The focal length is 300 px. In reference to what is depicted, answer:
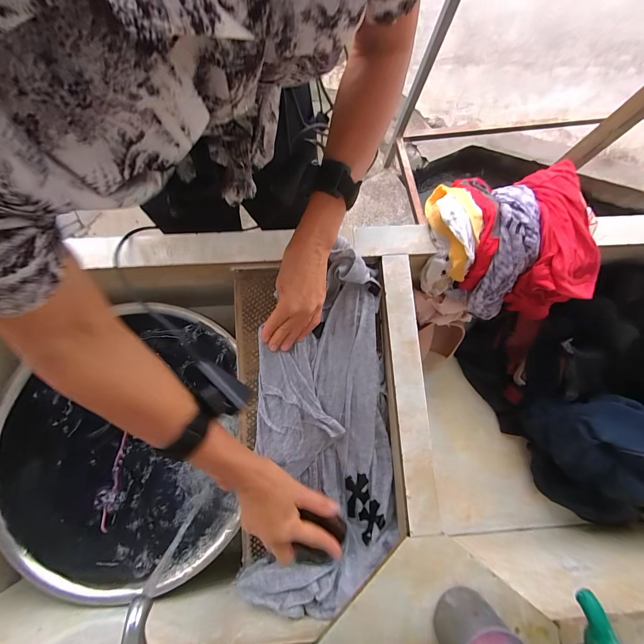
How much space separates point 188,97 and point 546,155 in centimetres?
196.9

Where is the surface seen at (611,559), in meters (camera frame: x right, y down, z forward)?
(0.442, 0.362, 0.456)

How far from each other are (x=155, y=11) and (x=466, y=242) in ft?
1.23

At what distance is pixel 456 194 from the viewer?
430 millimetres

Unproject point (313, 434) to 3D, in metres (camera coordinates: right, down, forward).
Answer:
(-0.011, 0.156, 0.413)

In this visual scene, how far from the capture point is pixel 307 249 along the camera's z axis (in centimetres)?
35.0

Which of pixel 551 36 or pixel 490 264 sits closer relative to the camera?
pixel 490 264

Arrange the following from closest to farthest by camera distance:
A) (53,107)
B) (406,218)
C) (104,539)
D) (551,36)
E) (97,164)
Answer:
1. (53,107)
2. (97,164)
3. (104,539)
4. (406,218)
5. (551,36)

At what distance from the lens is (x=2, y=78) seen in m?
0.14

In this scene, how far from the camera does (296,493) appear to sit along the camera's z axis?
1.152 feet

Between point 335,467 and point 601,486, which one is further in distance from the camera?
point 601,486

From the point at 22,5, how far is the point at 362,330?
369 millimetres

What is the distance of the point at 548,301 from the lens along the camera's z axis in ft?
1.33

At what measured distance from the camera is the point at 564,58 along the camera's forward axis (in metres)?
1.62

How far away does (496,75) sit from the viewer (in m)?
1.60

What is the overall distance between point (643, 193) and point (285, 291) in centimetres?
202.4

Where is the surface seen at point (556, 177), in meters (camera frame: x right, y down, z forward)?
(0.310, -0.192, 0.395)

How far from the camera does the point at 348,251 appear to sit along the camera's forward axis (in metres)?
0.39

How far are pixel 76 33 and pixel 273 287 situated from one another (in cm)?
31.2

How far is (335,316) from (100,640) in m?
0.49

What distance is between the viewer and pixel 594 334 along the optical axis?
0.48m

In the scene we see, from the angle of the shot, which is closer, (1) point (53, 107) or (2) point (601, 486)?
(1) point (53, 107)

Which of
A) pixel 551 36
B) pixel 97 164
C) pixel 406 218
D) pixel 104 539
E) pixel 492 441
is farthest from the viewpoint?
pixel 551 36
